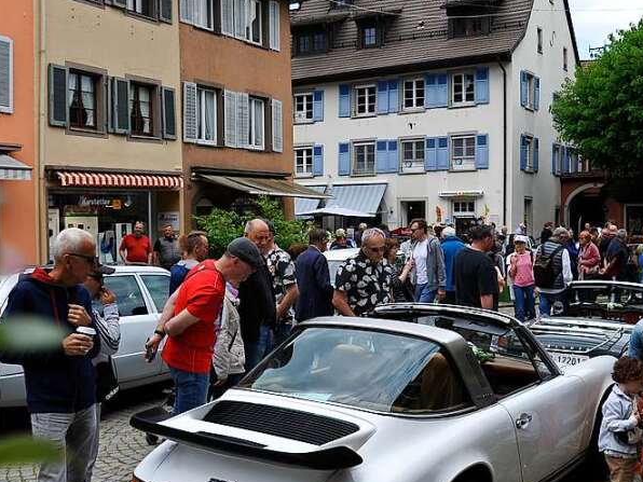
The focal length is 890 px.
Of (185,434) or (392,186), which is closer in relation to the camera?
(185,434)

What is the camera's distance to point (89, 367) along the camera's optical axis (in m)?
4.94

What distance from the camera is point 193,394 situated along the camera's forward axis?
6335 millimetres

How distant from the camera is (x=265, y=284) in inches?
311

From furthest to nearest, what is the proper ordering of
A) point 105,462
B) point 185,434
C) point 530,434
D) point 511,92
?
1. point 511,92
2. point 105,462
3. point 530,434
4. point 185,434

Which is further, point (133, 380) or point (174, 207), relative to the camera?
point (174, 207)

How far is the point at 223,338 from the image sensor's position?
24.0 feet

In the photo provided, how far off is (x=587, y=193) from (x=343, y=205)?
12.3 meters

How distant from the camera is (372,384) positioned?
5.11m

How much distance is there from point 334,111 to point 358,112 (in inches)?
45.8

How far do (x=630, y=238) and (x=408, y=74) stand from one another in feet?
41.1

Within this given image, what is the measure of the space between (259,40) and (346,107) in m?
16.2

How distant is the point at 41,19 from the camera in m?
17.7

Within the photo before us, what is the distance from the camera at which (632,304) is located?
1145 centimetres

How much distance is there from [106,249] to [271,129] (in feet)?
23.2

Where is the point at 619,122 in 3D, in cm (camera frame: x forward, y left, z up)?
(3611, -1220, 485)

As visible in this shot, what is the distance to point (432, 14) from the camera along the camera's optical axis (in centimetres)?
3953

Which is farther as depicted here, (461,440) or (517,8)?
(517,8)

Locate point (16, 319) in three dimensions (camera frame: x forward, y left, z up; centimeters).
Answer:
(47, 16, -4)

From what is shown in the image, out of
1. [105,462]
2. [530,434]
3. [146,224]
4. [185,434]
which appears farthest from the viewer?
[146,224]

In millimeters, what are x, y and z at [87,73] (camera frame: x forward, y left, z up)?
(19016, 4945, 3543)

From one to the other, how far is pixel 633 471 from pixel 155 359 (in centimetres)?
548

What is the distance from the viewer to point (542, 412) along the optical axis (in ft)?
18.5
